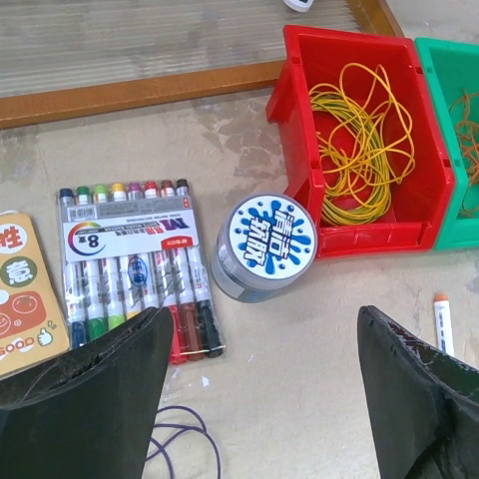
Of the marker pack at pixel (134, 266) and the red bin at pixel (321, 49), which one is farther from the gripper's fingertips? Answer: red bin
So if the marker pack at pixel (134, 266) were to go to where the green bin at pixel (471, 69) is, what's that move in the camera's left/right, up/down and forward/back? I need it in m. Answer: 0.287 right, 0.184 up and 0.102 forward
